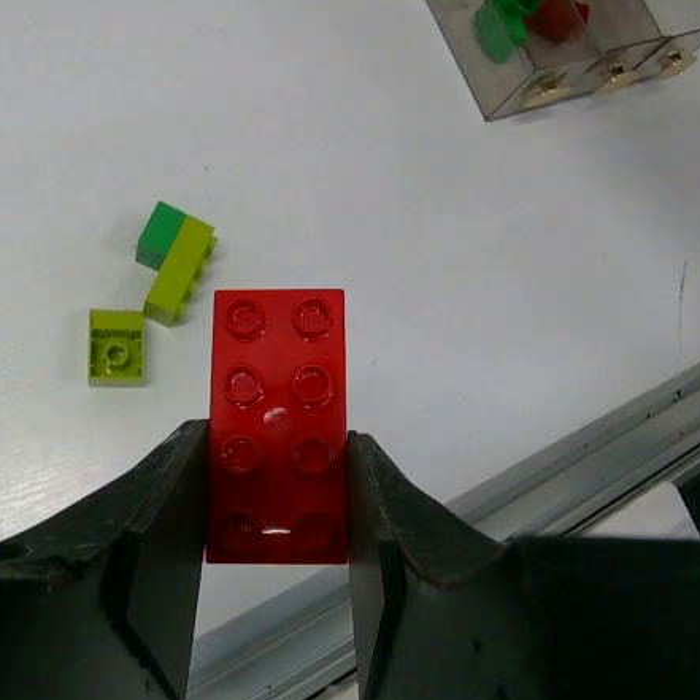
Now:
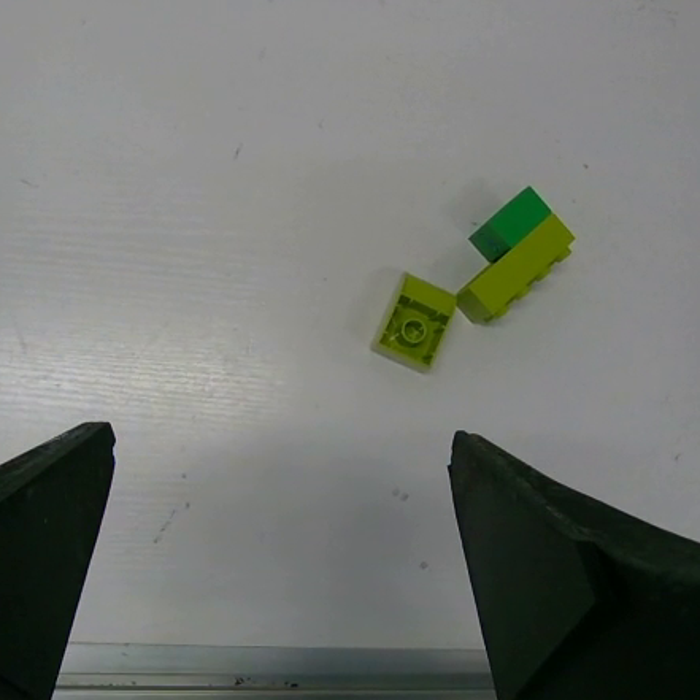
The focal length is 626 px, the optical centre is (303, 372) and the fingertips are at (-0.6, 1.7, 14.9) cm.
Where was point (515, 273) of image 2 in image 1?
[178, 274]
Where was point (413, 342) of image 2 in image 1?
[121, 363]
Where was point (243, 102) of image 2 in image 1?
out of view
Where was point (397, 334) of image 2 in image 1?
[107, 363]
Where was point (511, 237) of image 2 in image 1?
[163, 246]
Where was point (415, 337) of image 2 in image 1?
[121, 359]
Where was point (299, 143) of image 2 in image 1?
out of view
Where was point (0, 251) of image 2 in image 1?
out of view
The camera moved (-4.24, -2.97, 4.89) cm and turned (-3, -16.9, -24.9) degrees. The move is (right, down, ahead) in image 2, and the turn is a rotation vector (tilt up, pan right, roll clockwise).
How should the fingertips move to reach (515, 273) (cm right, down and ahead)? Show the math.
Same point in image 1: (178, 274)
Lens distortion: small
With the camera's turn undone = (178, 274) rotated by (3, 16.9, 24.9) degrees = (419, 237)
Shift in x = 419 − 515 = -96 px
Pixels from centre = 419 − 303 = 116 px
Depth = (focal length × move right − pixels from centre × move ahead) ÷ shift = (626 × (-4.24) − 116 × 4.89) ÷ (-96) = (-2654.24 − 567.24) ÷ (-96) = -3221.48 ÷ (-96) = 33.6 cm
Right of the camera = (x − centre x) × depth ÷ focal length = (515 − 303) × 33.6 ÷ 626 = 11.4 cm
Down from the camera = (y − centre y) × depth ÷ focal length = (273 − 372) × 33.6 ÷ 626 = -5.3 cm
From the fingertips = (right, down, depth) − fingertips = (11.4, -5.3, 33.6) − (-0.6, 1.7, 14.9) = (12.0, -7.0, 18.7) cm
Between the fingers? no
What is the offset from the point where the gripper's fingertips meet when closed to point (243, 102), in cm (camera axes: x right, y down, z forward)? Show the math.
Same point in image 1: out of view, so can't triangulate
Depth by eye ≈ 35.5 cm
Right of the camera = (x − centre x) × depth ÷ focal length = (243 − 303) × 35.5 ÷ 626 = -3.4 cm
Down from the camera = (y − centre y) × depth ÷ focal length = (102 − 372) × 35.5 ÷ 626 = -15.3 cm
From the fingertips = (right, down, depth) − fingertips = (-3.4, -15.3, 35.5) − (-0.6, 1.7, 14.9) = (-2.8, -17.0, 20.6) cm
Between the fingers? no
